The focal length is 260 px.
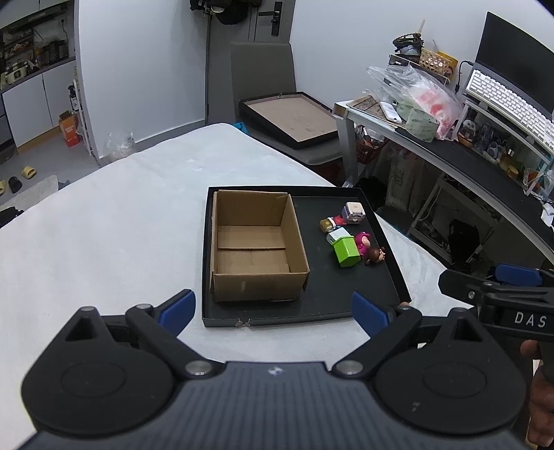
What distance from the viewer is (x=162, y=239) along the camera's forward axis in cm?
53.4

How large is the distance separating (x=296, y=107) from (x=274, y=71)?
21.1cm

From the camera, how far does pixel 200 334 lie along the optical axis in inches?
15.73

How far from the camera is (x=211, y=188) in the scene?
24.21 inches

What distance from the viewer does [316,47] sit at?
997 millimetres

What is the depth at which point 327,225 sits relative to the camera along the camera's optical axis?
23.12 inches

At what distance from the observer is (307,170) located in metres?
0.770

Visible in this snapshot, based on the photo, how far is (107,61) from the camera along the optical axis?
1056mm

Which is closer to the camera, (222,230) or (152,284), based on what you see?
(152,284)

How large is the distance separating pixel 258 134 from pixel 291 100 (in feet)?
1.079

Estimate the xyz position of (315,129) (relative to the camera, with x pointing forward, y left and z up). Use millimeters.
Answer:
(1035, -179, 436)

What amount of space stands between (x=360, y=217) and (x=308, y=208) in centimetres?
13.3

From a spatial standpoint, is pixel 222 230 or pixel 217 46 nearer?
pixel 222 230

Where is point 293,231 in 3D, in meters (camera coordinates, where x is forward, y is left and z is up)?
(0.492, -0.037, -0.001)

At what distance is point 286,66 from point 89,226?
1.118 m

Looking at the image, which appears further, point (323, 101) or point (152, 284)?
point (323, 101)

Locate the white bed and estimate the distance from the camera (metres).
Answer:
[104, 225], 0.538 metres

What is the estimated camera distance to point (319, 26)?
0.915 m
